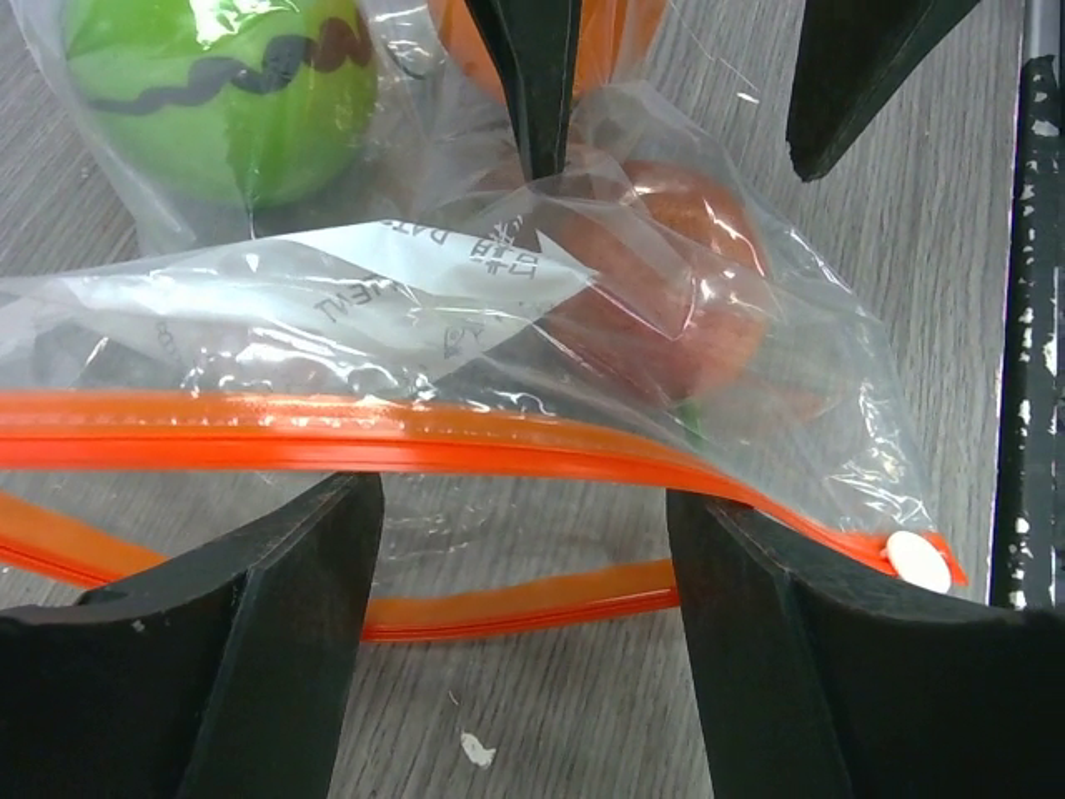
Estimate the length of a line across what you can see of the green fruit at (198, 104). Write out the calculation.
Actual size ≈ 7.6 cm
Opposite edges: (85, 104), (373, 104)
Size in the image = 373 - 85 = 288 px
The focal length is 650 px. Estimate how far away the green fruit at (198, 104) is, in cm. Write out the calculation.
Distance = focal length × actual size / size in the image = 650 × 7.6 / 288 = 17.2 cm
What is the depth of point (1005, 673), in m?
0.05
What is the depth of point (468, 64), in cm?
20.8
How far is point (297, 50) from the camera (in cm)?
17.0
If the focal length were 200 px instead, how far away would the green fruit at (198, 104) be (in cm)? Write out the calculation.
Distance = focal length × actual size / size in the image = 200 × 7.6 / 288 = 5.3 cm
